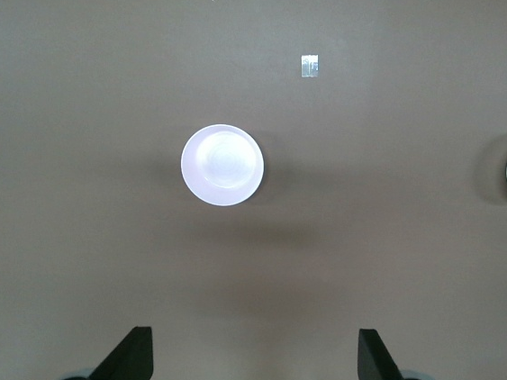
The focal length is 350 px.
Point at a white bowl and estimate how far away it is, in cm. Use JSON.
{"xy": [221, 160], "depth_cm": 54.9}
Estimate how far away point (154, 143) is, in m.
0.540
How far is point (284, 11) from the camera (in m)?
0.491
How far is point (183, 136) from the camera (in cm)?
53.9
